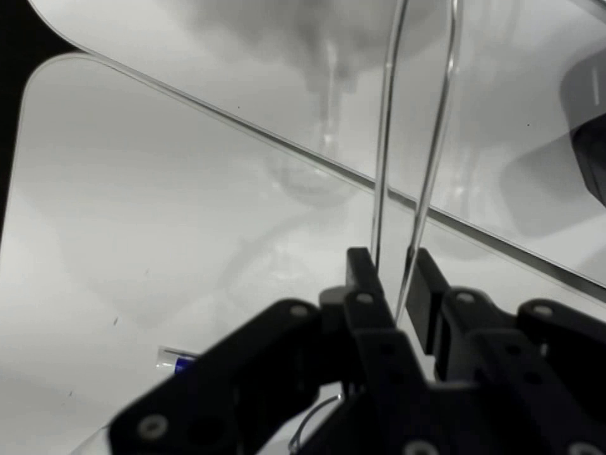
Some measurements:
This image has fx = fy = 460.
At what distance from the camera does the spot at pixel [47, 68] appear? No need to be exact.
Roughly 30 cm.
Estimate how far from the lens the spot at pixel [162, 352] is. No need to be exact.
Roughly 43 cm.
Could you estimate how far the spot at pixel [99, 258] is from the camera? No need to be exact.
Roughly 38 cm.
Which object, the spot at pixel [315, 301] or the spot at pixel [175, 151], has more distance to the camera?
The spot at pixel [315, 301].
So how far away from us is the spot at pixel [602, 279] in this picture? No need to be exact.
Roughly 34 cm.
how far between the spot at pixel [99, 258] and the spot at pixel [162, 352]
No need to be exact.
Roughly 11 cm.
